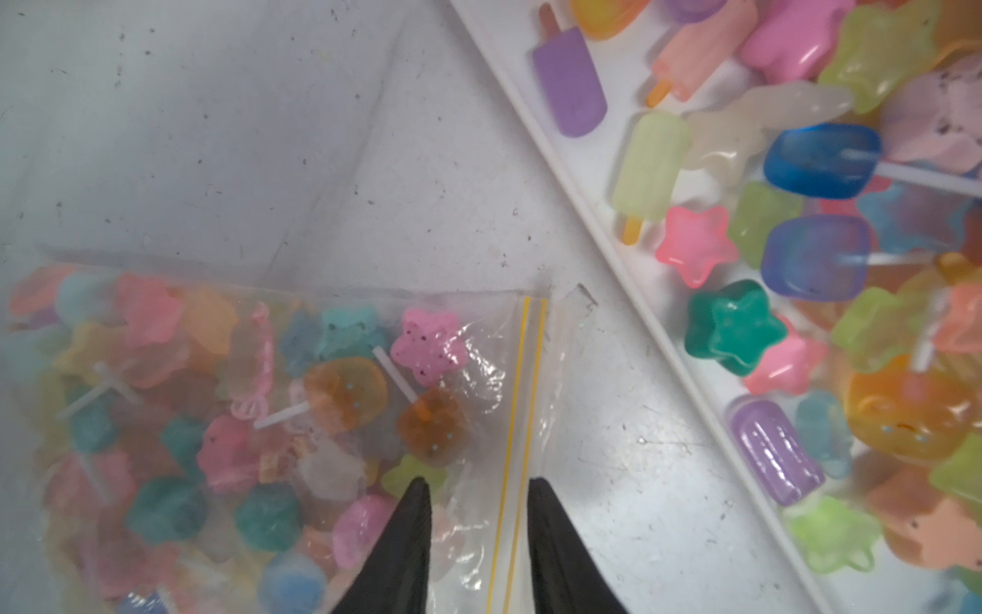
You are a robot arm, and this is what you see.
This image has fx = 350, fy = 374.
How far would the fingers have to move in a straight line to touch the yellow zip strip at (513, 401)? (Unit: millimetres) 28 mm away.
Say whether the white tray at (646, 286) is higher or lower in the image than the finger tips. The white tray at (646, 286) is higher in the image.
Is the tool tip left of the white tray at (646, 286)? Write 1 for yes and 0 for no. 1
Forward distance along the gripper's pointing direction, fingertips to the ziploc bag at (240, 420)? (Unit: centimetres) Approximately 2.2 cm.
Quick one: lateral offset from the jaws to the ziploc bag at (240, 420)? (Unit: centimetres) 7.9 cm to the left, roughly.
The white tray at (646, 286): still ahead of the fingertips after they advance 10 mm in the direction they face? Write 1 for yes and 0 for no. 1
